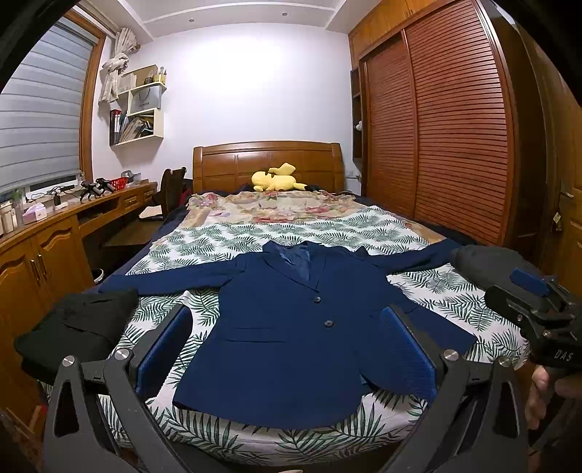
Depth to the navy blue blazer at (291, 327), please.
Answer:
0.420 meters
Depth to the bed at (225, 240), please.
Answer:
0.902 meters
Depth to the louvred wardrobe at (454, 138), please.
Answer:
0.755 meters
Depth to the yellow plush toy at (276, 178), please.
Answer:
1.800 meters
